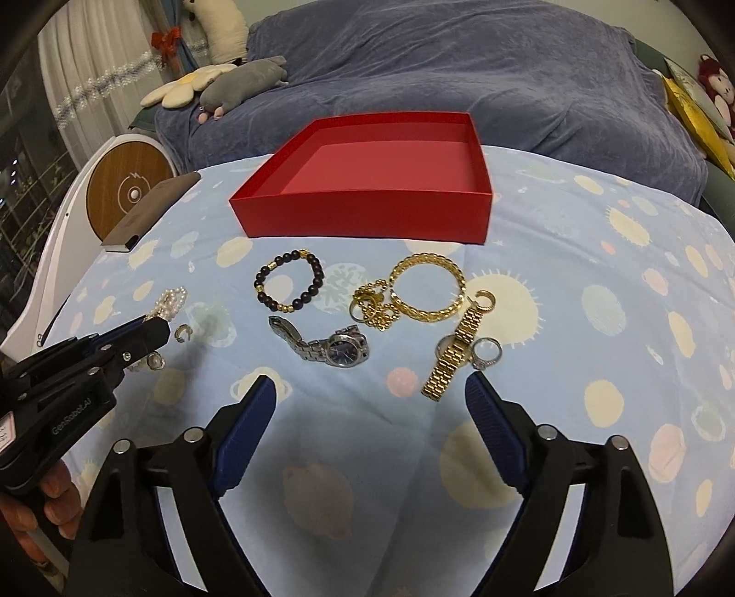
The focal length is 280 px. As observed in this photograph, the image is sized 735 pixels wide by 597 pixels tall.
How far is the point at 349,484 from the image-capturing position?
128 mm

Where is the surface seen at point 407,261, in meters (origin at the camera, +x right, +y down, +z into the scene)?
(0.031, -0.029, 0.222)

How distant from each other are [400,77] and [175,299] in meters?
0.968

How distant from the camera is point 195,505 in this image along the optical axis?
0.140 feet

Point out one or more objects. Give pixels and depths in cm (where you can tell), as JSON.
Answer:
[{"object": "dark bead bracelet", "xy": [290, 287]}, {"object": "silver watch", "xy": [331, 349], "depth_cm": 17.2}, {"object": "open red box", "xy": [363, 218], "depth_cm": 23.1}, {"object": "gold watch", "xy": [453, 363], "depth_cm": 16.1}, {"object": "pearls", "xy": [172, 299], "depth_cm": 15.3}, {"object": "gold chain bracelet", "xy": [427, 290]}]

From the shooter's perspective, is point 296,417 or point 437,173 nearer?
point 296,417

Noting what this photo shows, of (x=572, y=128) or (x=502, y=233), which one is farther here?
(x=572, y=128)

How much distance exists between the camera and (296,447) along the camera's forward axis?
0.145 meters

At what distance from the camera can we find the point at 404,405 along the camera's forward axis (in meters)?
0.154

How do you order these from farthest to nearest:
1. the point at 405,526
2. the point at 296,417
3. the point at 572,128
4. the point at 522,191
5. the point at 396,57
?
the point at 396,57 > the point at 572,128 > the point at 522,191 > the point at 296,417 > the point at 405,526

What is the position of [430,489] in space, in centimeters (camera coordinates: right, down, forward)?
(3.2, 10.0, 12.0)

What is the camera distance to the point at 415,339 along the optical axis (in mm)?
181

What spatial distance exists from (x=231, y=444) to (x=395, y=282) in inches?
6.51

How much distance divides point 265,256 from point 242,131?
86.7 centimetres

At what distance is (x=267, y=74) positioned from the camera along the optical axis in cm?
89.8

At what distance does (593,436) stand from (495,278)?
137 mm

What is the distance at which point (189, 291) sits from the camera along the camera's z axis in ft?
0.802

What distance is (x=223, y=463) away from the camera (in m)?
0.061
